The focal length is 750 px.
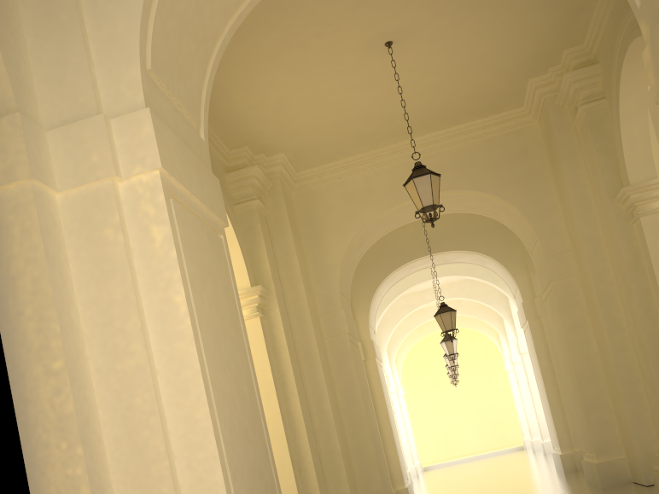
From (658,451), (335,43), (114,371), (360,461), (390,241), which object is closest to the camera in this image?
(114,371)

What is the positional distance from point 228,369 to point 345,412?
25.9ft

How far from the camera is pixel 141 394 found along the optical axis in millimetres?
4706

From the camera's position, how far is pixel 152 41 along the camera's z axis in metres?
5.62

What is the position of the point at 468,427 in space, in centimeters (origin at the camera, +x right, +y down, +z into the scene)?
(724, 928, 3800)

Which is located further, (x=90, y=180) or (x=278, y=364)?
(x=278, y=364)

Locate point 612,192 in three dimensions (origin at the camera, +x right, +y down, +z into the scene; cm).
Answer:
(414, -77, 1132)

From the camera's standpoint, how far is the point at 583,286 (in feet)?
41.3

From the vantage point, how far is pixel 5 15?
207 inches

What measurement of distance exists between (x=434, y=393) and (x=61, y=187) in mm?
35321

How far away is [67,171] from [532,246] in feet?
33.9

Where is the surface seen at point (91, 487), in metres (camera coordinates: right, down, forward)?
(-1.44, 1.44, 4.33)

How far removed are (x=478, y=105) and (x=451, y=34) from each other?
2.53m

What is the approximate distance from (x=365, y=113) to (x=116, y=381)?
8.35 m

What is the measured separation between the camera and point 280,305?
39.2ft

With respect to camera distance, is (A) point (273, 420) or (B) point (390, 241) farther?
(B) point (390, 241)

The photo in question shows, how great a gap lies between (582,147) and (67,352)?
9596 millimetres

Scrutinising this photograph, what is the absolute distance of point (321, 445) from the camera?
1190cm

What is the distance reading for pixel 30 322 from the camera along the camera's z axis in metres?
4.63

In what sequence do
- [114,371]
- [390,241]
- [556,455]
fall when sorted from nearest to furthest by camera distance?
[114,371]
[556,455]
[390,241]

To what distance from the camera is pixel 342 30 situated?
32.7ft

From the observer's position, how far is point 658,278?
34.7 ft
